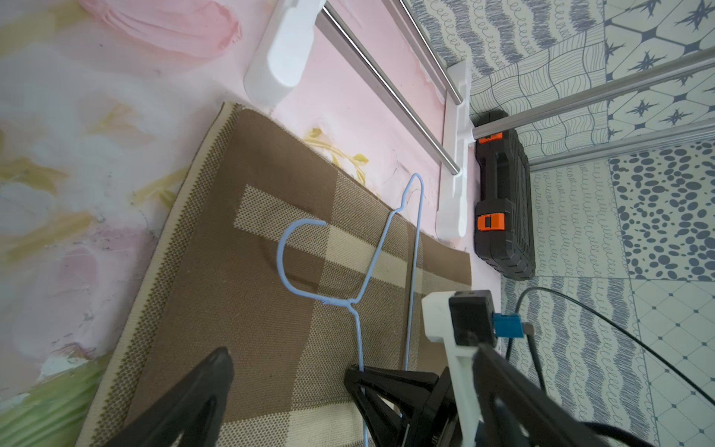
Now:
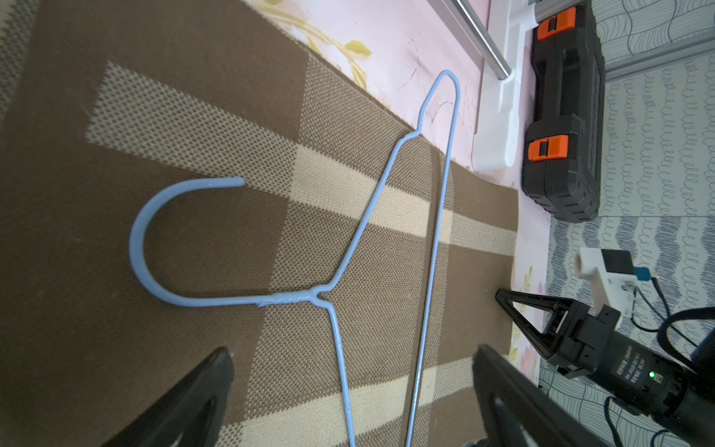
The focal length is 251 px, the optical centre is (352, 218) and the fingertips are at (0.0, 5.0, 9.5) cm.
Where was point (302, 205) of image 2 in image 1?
[331, 263]
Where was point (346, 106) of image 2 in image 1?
[357, 200]
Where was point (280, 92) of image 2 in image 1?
[323, 195]
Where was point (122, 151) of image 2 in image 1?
[248, 231]
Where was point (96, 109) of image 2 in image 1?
[239, 209]
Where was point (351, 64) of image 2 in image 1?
[356, 169]
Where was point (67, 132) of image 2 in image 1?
[226, 221]
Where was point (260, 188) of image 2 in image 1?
[310, 252]
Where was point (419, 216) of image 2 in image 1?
[401, 272]
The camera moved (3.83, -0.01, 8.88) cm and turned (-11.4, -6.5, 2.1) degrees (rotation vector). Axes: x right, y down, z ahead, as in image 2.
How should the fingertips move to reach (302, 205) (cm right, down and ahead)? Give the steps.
Same point in image 1: (331, 263)
Lens distortion: small
Without the rotation = (331, 263) rotated by (11.4, 6.5, -2.1) degrees = (360, 213)
Disparity in x = 360 - 302 = 58 px
Pixels from centre = 360 - 352 = 8 px
Depth = (focal length * move right - pixels from centre * move ahead) / disparity = (251 * 3.83 - 8 * 8.88) / 58 = (961.33 - 71.04) / 58 = 890.29 / 58 = 15.3 cm
Right of the camera = (x - centre x) * depth / focal length = (302 - 352) * 15.3 / 251 = -3.0 cm
Down from the camera = (y - centre y) * depth / focal length = (205 - 218) * 15.3 / 251 = -0.8 cm
From the fingertips = (right, down, depth) - fingertips = (-3.0, -0.8, 15.3) - (0.0, 5.0, 9.5) = (-3.0, -5.8, 5.8) cm
Is that point where the fingertips would close? no
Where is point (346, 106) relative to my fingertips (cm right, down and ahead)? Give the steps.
Same point in image 1: (357, 200)
Lens distortion: small, but non-square pixels can throw off triangulation
Estimated depth ≈ 17.4 cm
Right of the camera ≈ -0.4 cm
Down from the camera ≈ -7.3 cm
From the fingertips = (right, down, depth) - fingertips = (-0.4, -7.3, 17.4) - (0.0, 5.0, 9.5) = (-0.4, -12.3, 7.9) cm
Is that point where the fingertips would close? no
